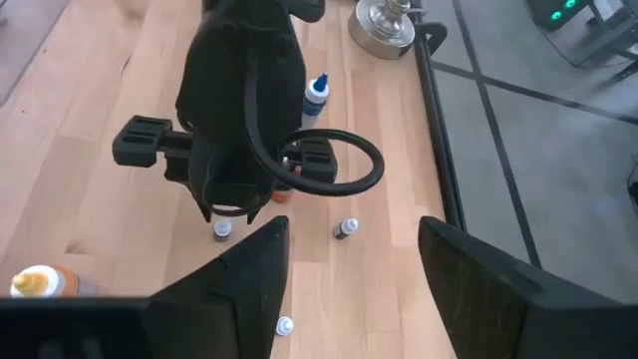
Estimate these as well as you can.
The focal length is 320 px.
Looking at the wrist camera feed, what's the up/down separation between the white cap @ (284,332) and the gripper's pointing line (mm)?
Down 204 mm
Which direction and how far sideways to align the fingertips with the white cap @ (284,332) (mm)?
Left 45 mm
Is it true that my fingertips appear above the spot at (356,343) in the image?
Yes
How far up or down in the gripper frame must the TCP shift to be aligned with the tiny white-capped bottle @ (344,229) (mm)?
Down 146 mm
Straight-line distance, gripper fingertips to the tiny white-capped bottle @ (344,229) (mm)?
Approx. 297 mm
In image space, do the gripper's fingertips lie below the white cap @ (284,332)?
No
